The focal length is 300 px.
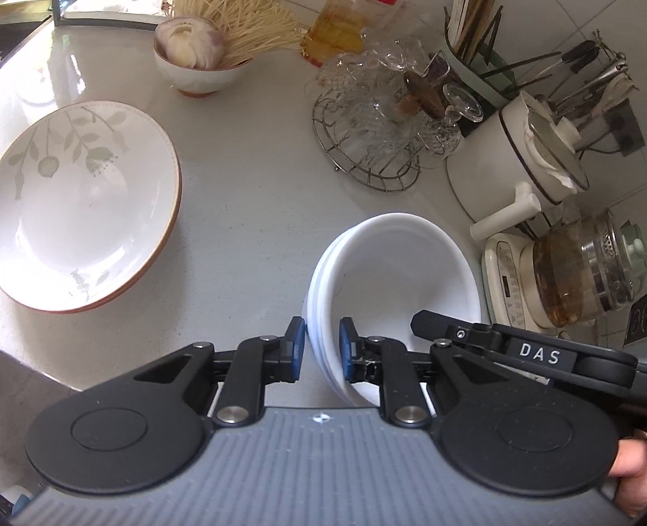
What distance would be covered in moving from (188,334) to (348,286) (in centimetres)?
13.7

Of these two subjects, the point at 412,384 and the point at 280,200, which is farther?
the point at 280,200

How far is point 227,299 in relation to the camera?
0.247 meters

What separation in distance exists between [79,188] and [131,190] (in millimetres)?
52

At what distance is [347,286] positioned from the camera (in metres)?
0.187

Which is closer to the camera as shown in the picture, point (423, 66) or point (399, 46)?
point (399, 46)

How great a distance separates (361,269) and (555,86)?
0.561 meters

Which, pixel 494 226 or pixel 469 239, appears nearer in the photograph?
pixel 494 226

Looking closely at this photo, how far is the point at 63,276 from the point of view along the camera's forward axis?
0.166m

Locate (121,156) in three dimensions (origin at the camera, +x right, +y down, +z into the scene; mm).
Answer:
(-176, -86, 212)

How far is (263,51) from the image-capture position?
264mm

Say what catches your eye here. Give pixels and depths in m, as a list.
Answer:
- leaf-patterned plates [81,202]: 0.191 m
- worktop [251,194]: 0.289 m

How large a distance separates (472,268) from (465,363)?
35.7 centimetres

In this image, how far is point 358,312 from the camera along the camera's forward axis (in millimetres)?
196

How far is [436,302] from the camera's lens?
7.85 inches

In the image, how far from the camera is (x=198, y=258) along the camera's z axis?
0.247m

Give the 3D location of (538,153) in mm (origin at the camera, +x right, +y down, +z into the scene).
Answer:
(276, -130, 304)

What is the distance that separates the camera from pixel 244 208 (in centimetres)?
28.1
